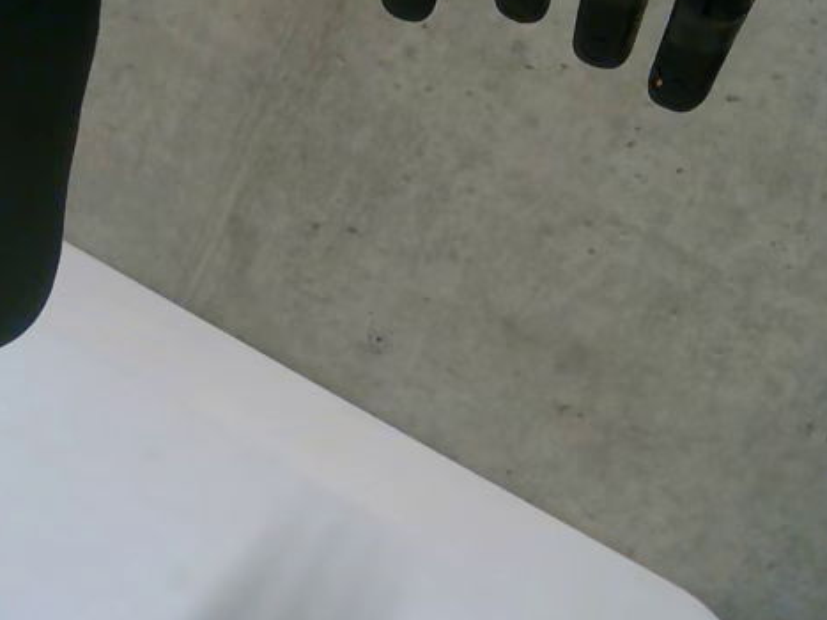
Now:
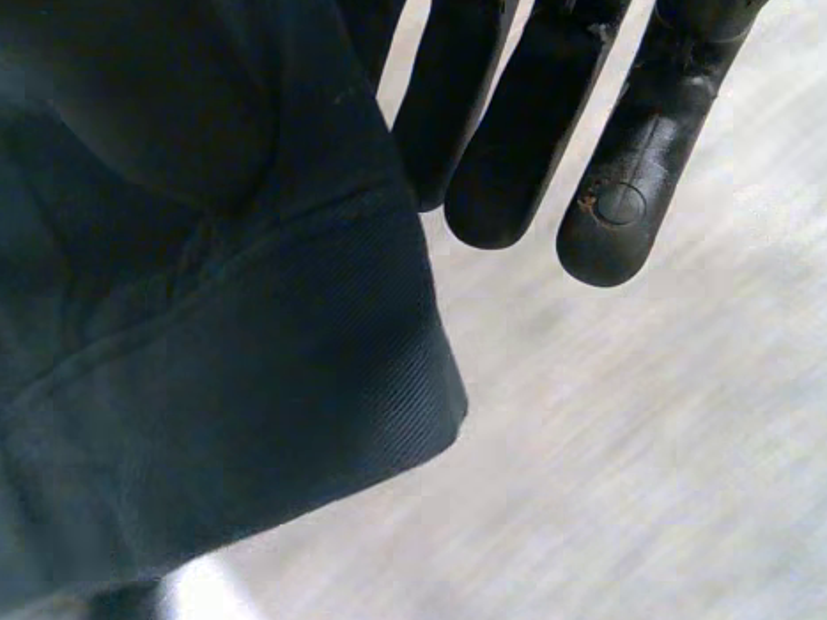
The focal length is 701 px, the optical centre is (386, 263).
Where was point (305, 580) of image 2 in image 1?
[398, 362]
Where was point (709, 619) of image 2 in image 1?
[734, 252]
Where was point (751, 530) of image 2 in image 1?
[745, 166]
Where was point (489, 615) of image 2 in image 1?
[556, 325]
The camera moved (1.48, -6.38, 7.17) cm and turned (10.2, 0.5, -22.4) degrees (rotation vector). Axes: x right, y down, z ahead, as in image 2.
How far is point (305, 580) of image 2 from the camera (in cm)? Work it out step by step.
Match in image 1: (398, 362)
Lens distortion: small
With the camera's turn undone = (398, 362) rotated by (-10.2, -0.5, 22.4) degrees = (327, 486)
Disparity in y = 486 - 580 = -94 px
Pixels from centre = 486 - 263 = 223 px
Depth = (focal length * move down - pixels from centre * move ahead) / disparity = (701 * (-6.38) - 223 * 7.17) / (-94) = (-4472.38 - 1598.91) / (-94) = -6071.29 / (-94) = 64.6 cm
